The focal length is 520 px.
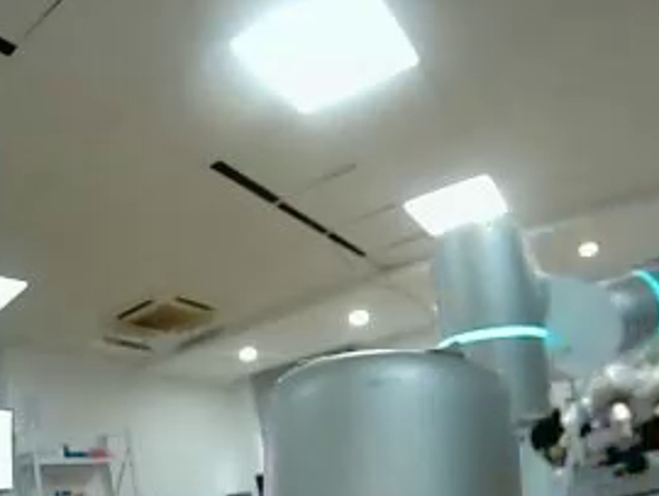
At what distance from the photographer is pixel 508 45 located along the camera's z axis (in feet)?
7.131

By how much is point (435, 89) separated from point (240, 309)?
289.5 cm

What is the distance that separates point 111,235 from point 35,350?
2324mm

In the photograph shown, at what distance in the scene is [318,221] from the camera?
3.467 m

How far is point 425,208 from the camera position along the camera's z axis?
11.372 feet

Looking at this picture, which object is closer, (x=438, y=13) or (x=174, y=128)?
(x=438, y=13)

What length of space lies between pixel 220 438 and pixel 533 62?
5.148m

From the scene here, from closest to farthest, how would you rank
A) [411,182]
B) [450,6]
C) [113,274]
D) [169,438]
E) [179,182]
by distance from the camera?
[450,6] < [179,182] < [411,182] < [113,274] < [169,438]

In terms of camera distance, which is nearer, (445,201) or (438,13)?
(438,13)

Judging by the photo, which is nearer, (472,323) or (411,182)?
(472,323)

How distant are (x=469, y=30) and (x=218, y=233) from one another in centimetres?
203.1

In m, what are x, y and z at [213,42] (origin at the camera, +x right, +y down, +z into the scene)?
(-0.486, -0.845, 1.966)

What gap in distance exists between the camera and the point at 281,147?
8.871 feet

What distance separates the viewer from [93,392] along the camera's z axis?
4.807m

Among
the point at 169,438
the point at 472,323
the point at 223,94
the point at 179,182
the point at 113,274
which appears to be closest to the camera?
the point at 472,323

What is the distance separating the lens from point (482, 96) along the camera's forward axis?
250.0cm

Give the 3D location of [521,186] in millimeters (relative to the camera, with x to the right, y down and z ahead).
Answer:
(1289, -451, 3371)

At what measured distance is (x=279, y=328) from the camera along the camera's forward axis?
515.4cm

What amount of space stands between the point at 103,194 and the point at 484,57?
208.4 centimetres

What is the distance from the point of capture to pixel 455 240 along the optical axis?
0.465m

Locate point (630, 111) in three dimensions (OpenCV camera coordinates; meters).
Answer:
(1.709, -0.887, 2.609)

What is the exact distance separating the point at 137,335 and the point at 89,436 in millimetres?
1153

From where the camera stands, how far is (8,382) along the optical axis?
13.582 ft
